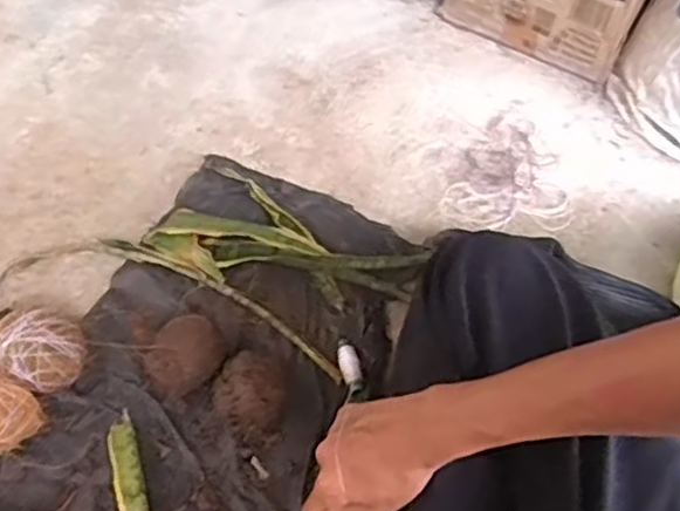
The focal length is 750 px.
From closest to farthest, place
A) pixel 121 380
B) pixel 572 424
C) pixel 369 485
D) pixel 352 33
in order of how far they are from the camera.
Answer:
pixel 572 424
pixel 369 485
pixel 121 380
pixel 352 33

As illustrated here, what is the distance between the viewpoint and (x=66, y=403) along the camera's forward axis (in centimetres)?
68.9

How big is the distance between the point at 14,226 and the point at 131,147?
15.6cm

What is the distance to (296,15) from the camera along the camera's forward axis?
3.387ft

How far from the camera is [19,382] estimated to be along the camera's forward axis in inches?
25.89

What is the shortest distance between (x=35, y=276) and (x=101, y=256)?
0.224 ft

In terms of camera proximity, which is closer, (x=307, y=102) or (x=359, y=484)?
(x=359, y=484)

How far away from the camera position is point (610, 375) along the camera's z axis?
444 millimetres

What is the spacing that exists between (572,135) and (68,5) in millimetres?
695

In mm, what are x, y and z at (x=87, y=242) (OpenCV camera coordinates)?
(-266, -14, 794)

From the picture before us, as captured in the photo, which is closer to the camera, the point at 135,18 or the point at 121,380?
the point at 121,380

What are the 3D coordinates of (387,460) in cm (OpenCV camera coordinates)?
(3.4, 14.6, 53.7)

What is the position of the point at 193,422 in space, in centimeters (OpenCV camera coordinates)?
(-13.2, 15.1, 68.1)

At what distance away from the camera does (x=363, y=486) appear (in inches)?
21.19

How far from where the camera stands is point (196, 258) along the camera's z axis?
76.7 cm

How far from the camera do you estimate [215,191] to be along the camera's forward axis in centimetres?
83.3

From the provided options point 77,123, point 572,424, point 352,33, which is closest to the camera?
point 572,424

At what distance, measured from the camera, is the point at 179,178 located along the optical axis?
0.85 m

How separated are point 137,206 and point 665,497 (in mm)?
587

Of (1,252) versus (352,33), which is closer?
(1,252)

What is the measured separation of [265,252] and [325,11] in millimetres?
431

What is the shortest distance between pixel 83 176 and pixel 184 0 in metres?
0.33

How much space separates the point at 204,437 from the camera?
0.67m
